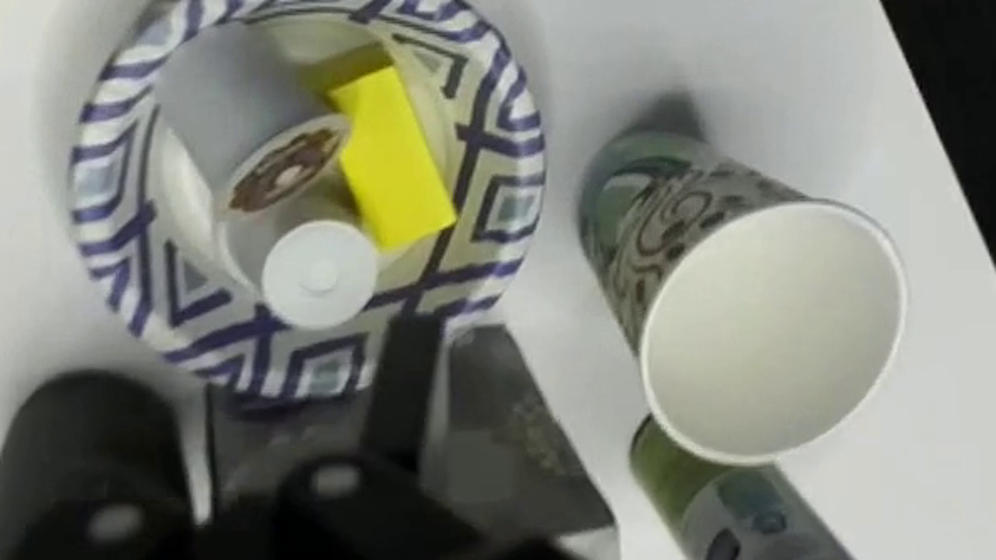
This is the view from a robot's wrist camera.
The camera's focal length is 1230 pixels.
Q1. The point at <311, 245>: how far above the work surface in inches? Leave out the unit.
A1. 1.9

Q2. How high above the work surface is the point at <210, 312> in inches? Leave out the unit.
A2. 0.8

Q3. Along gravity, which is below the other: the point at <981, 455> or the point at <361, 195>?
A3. point at <981, 455>

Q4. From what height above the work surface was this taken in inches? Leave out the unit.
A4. 16.0

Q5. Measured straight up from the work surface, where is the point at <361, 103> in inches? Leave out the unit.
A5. 1.2

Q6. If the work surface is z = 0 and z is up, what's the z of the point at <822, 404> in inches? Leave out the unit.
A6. 4.1

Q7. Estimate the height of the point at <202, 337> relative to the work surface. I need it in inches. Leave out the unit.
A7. 1.1

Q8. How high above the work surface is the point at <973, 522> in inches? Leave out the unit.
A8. 0.0

